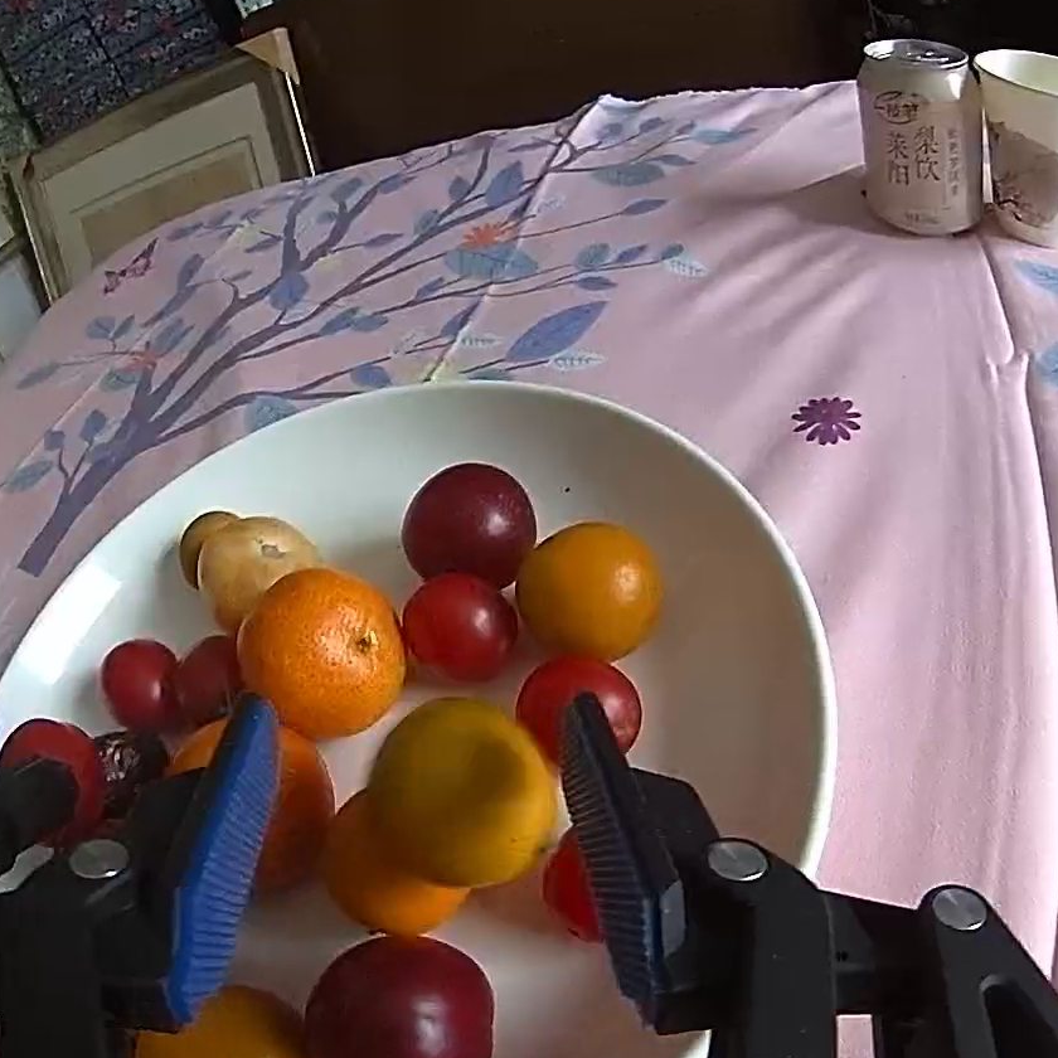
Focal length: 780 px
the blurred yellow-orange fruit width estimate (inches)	1.5
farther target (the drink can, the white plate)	drink can
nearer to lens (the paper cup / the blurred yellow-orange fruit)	blurred yellow-orange fruit
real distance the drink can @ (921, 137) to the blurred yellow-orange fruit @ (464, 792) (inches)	13.7
